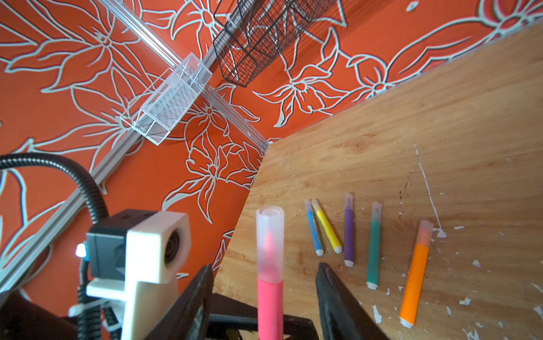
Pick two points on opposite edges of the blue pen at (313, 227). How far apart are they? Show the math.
Actual span: about 13.1 cm
Endpoints: (307, 199), (320, 256)
Span in the image = sqrt((320 - 307)^2 + (256 - 199)^2) = 58 px
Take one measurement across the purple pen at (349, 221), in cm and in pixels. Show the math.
Actual span: about 13.5 cm
Endpoints: (349, 193), (349, 266)
Span in the image = 266 - 193 = 73 px
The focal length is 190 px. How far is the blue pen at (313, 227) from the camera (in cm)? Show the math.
Distance from the camera = focal length * actual span / span in the image = 190 * 13.1 / 58 = 42.9 cm
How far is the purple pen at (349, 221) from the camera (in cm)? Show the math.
Distance from the camera = focal length * actual span / span in the image = 190 * 13.5 / 73 = 35.1 cm
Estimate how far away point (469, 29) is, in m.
0.39
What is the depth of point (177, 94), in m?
0.54
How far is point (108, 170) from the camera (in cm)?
51.1
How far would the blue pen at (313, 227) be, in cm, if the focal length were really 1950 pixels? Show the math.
Distance from the camera = focal length * actual span / span in the image = 1950 * 13.1 / 58 = 440.4 cm
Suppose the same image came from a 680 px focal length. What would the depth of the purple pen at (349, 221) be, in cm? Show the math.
Distance from the camera = focal length * actual span / span in the image = 680 * 13.5 / 73 = 125.8 cm
